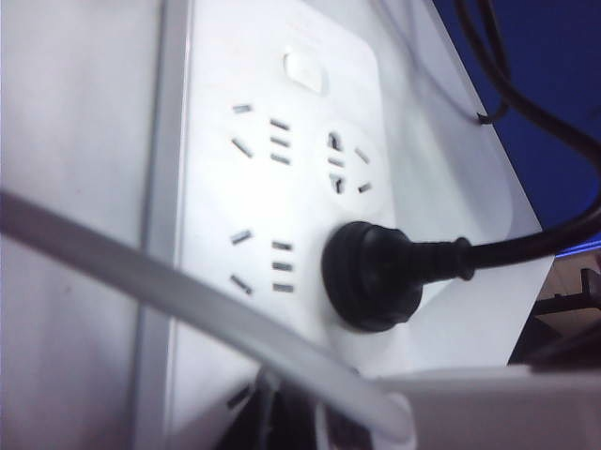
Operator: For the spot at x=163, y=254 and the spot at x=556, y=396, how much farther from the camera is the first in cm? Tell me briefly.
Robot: Around 3.7 centimetres, I think.
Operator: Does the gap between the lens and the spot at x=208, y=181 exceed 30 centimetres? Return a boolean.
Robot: False
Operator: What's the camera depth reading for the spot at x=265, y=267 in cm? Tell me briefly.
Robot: 12.1 centimetres.
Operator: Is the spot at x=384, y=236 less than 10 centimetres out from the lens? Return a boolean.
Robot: False
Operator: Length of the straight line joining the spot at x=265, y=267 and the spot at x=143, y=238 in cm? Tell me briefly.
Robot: ~3.6 centimetres
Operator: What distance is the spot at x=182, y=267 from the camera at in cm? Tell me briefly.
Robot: The camera is 10.4 centimetres from the spot at x=182, y=267.
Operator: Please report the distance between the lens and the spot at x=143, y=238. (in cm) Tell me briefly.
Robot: The spot at x=143, y=238 sits about 12.2 centimetres away.
